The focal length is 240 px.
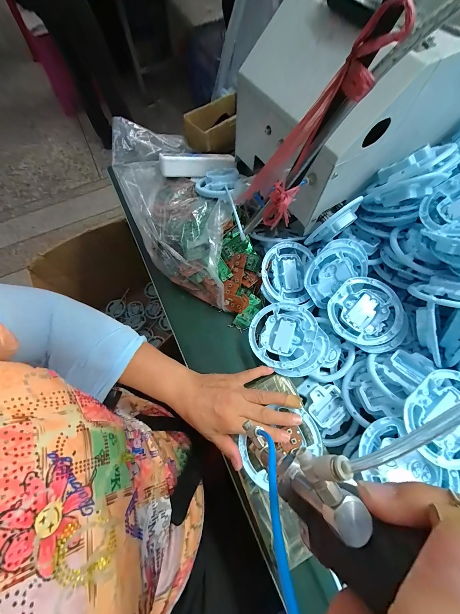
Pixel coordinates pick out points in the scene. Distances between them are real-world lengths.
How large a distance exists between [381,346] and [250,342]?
0.193 metres

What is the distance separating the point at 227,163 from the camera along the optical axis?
475mm

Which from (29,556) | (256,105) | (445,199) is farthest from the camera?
(256,105)

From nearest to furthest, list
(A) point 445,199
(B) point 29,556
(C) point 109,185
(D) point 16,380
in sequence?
1. (B) point 29,556
2. (D) point 16,380
3. (A) point 445,199
4. (C) point 109,185

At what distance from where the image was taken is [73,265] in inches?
31.08

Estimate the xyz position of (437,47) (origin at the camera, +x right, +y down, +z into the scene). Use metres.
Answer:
(0.215, -0.268, 0.246)

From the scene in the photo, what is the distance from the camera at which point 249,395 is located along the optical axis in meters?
0.320

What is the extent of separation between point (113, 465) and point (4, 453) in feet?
0.255

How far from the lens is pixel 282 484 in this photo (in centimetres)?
13.5

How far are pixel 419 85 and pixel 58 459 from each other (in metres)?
0.481

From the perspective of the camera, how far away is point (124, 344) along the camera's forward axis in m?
0.310

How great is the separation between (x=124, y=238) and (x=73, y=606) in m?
0.799

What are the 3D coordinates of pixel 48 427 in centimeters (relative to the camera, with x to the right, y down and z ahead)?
(-13.0, 8.6, 17.0)

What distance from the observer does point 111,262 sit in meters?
0.813

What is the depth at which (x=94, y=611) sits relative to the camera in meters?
0.143

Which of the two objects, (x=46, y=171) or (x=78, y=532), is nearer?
(x=78, y=532)

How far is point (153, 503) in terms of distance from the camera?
25.7cm

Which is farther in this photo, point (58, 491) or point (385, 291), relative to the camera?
point (385, 291)

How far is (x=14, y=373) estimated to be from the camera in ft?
0.582

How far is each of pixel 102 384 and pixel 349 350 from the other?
358 millimetres

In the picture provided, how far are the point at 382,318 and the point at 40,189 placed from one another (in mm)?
1893

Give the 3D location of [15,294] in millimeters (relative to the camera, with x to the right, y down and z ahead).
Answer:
(-246, -14, 272)

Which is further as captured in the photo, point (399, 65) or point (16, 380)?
point (399, 65)
